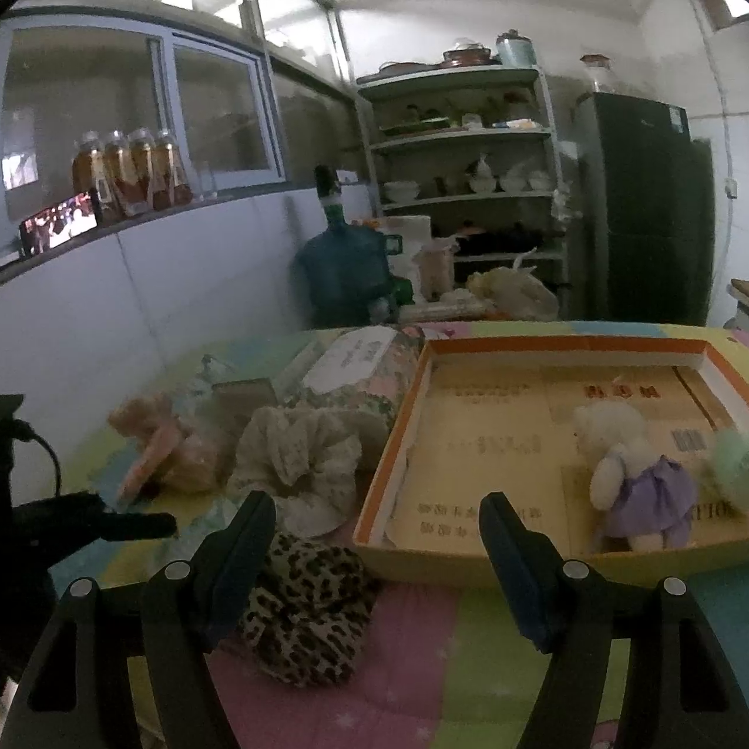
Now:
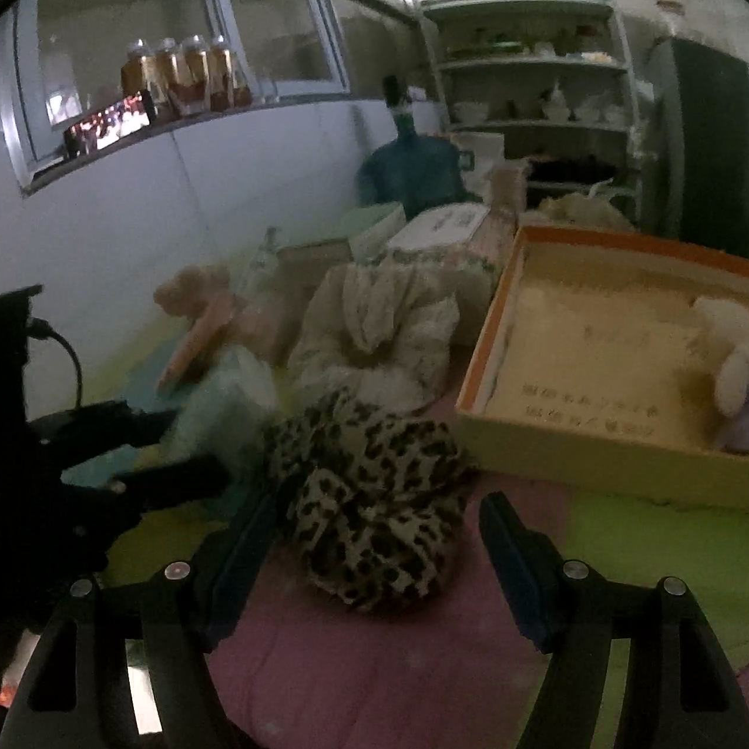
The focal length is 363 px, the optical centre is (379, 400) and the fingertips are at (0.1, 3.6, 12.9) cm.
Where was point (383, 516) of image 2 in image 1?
[305, 620]
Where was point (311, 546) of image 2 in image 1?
[254, 643]
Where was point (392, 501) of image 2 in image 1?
[312, 609]
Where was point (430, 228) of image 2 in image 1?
[340, 363]
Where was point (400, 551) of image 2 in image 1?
[321, 645]
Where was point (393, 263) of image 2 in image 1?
[307, 405]
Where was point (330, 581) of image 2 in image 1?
[272, 667]
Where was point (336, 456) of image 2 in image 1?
[268, 577]
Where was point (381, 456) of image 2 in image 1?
[301, 577]
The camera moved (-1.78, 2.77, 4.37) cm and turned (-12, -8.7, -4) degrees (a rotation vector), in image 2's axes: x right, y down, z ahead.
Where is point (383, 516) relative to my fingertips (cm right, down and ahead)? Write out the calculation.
In image 1: (305, 620)
Lens distortion: too large to triangulate
Depth ~ 12.2 cm
Right of the camera = (x - centre x) * depth / focal length = (383 - 379) * 12.2 / 363 = 0.1 cm
Down from the camera = (y - centre y) * depth / focal length = (516 - 400) * 12.2 / 363 = 3.9 cm
From the fingertips = (right, down, depth) - fingertips = (0.1, 3.9, 12.2) - (0.1, 3.6, 12.9) = (0.0, 0.3, -0.7) cm
Between the fingers? yes
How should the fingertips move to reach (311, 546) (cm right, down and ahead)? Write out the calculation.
In image 1: (254, 643)
Lens distortion: too large to triangulate
Depth ~ 11.7 cm
Right of the camera ~ -2.4 cm
Down from the camera ~ 5.0 cm
From the fingertips = (right, down, depth) - fingertips = (-2.4, 5.0, 11.7) - (0.1, 3.6, 12.9) = (-2.5, 1.4, -1.2) cm
Between the fingers? maybe
